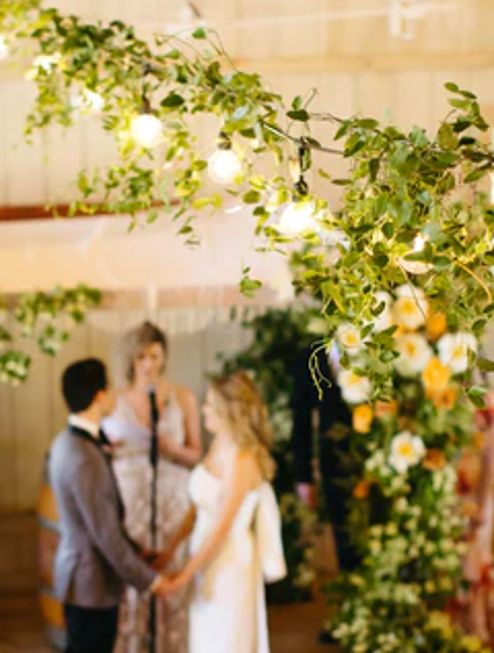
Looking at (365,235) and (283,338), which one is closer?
(365,235)

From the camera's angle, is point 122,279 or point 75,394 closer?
point 75,394

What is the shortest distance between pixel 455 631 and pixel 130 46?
2662mm

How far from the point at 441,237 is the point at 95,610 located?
3.03 metres

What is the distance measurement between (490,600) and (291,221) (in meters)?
4.03

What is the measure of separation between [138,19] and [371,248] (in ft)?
15.7

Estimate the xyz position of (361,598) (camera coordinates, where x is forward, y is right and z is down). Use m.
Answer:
(6.03, 0.42, 0.99)

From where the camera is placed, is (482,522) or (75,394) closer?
(75,394)

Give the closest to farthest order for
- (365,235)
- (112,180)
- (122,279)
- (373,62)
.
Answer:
(365,235) < (112,180) < (122,279) < (373,62)

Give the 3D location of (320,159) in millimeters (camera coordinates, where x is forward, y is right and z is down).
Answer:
(7881, 343, -787)

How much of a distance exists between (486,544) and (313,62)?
8.18 ft

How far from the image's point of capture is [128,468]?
6.52m

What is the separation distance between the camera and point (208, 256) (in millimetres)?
7004

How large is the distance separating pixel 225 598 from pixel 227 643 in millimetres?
167

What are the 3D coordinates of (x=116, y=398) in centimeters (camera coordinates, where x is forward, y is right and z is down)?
(666, -53, 29)

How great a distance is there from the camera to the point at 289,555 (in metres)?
7.77

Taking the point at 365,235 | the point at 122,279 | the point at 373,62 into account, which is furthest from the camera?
the point at 373,62

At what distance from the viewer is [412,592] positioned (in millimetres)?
5962

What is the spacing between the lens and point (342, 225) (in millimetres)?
3304

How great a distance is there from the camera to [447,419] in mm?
6014

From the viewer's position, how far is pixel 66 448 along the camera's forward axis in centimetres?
569

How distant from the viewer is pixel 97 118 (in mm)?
7823

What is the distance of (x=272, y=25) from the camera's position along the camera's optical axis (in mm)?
8008
